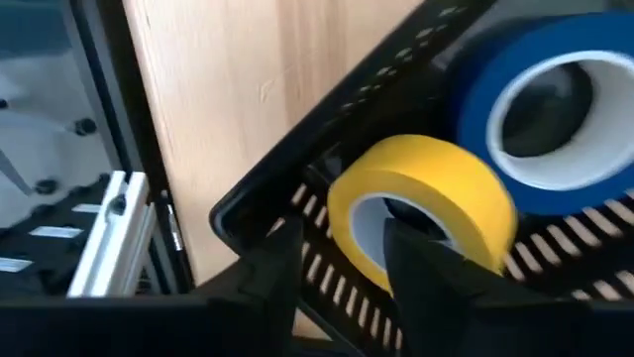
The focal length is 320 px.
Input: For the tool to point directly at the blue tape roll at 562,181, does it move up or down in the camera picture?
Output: I'd say up.
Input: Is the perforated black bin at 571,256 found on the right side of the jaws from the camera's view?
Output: yes
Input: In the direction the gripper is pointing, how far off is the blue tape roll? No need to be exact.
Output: About 12 mm along the axis.
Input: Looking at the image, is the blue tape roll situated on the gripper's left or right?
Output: Easy: right.
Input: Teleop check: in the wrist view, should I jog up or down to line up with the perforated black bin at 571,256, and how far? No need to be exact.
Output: 17 mm down in the wrist view.
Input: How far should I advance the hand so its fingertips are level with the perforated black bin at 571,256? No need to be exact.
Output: 11 mm or so.
